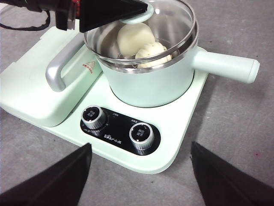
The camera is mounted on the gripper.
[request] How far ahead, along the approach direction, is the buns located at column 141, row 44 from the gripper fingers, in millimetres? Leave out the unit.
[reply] 225
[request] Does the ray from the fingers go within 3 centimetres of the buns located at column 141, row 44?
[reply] Nope.
